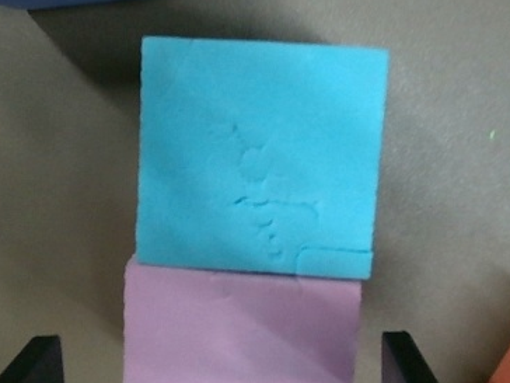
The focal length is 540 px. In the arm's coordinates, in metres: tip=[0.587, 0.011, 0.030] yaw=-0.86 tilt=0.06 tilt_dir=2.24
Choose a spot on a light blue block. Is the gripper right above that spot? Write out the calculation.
Light blue block: pixel (261, 132)
Where the gripper would land: (223, 340)
Offset right in the image ≈ 0.014 m
Offset up in the image ≈ 0.065 m
Image right, in the arm's axes = (cos(yaw), sin(yaw)) = (cos(-0.86), sin(-0.86)) = (0.652, -0.758)
Image up, in the arm's axes = (-sin(yaw), cos(yaw)) = (0.758, 0.652)
Move = offset right × image right + offset up × image up = 0.014 × (0.652, -0.758) + 0.065 × (0.758, 0.652) = (0.058, 0.032) m
Goal = tip + move = (0.587, 0.011) + (0.058, 0.032) = (0.645, 0.043) m
Length of the move = √(0.058² + 0.032²) = 0.066 m
Lined up (within 0.02 m)? 0.066 ≥ 0.02, so no
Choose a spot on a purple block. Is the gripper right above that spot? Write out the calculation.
Purple block: pixel (243, 358)
Where the gripper would land: (223, 340)
Offset right in the image ≈ 0.008 m
Offset up in the image ≈ 0.008 m (as if seen from straight overhead; perspective puts the point's pixel below the landing spot)
Image right, in the arm's axes = (cos(yaw), sin(yaw)) = (cos(-0.86), sin(-0.86)) = (0.652, -0.758)
Image up, in the arm's axes = (-sin(yaw), cos(yaw)) = (0.758, 0.652)
Move = offset right × image right + offset up × image up = 0.008 × (0.652, -0.758) + 0.008 × (0.758, 0.652) = (0.011, -0.001) m
Goal = tip + move = (0.587, 0.011) + (0.011, -0.001) = (0.598, 0.010) m
Length of the move = √(0.011² + (-0.001)²) = 0.011 m
Lined up (within 0.02 m)? 0.011 < 0.02, so yes
